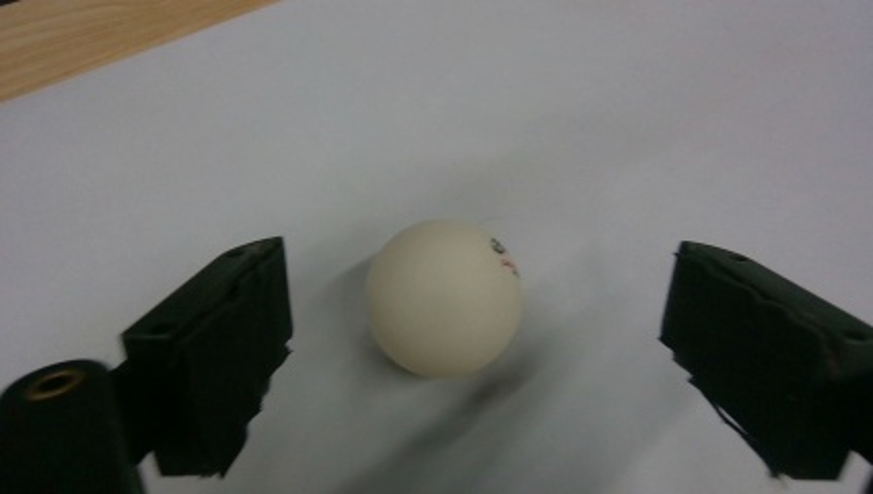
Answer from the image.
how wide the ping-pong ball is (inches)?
Looks like 1.4 inches.
